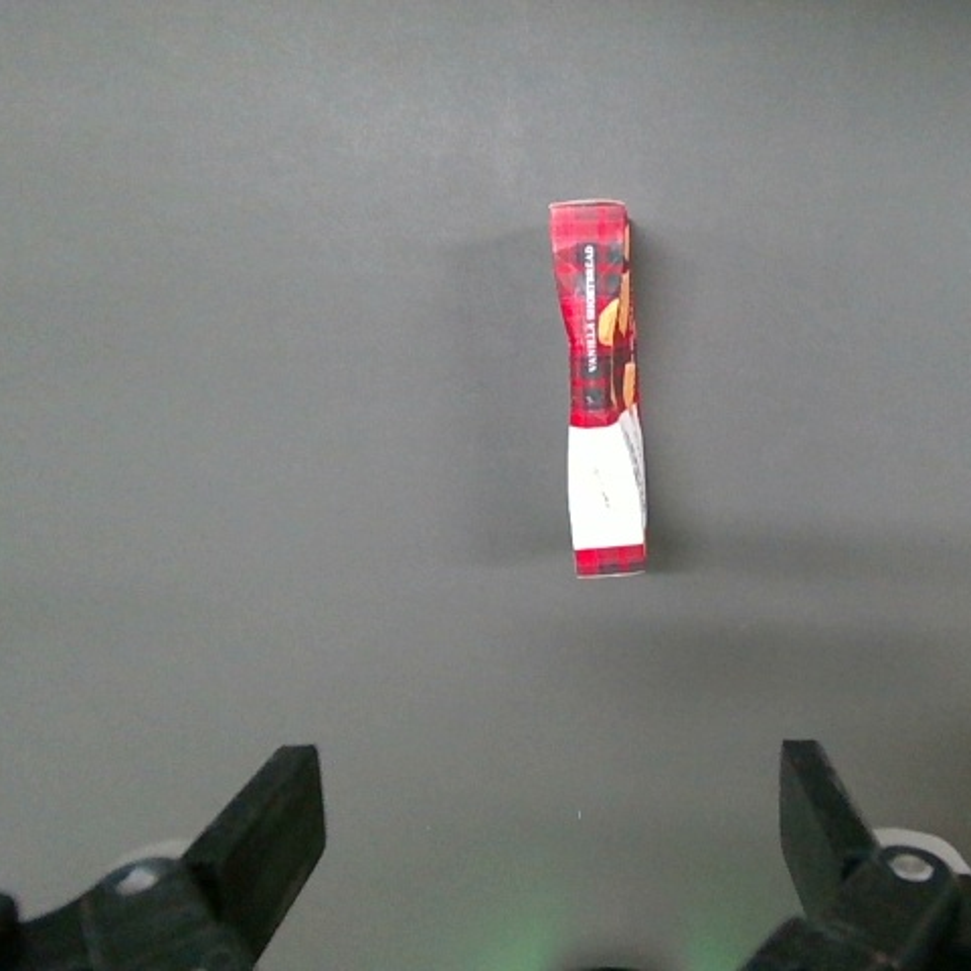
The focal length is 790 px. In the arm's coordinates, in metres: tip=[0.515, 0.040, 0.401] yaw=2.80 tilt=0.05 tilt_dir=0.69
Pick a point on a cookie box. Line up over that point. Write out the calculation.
Cookie box: pixel (601, 387)
Where the gripper would land: (592, 477)
Error right in the picture ≈ 0.007 m
Error up in the picture ≈ 0.053 m
Picture right, in the arm's axes = (cos(yaw), sin(yaw)) = (cos(2.80), sin(2.80)) = (-0.942, 0.335)
Picture up, in the arm's axes = (-sin(yaw), cos(yaw)) = (-0.335, -0.942)
Move = error right × picture right + error up × picture up = 0.007 × (-0.942, 0.335) + 0.053 × (-0.335, -0.942) = (-0.024, -0.048) m
New position = tip + move = (0.515, 0.040) + (-0.024, -0.048) = (0.491, -0.008) m
Distance to move = √((-0.024)² + (-0.048)²) = 0.054 m
Already lined up (within 0.02 m)? 0.054 ≥ 0.02, so no
